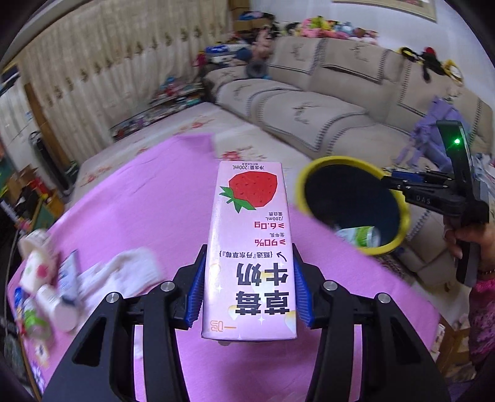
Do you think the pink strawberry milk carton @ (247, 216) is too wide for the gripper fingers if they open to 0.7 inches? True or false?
true
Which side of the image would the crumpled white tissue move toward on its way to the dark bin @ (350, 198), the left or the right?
right
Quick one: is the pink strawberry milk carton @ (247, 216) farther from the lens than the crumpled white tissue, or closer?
closer
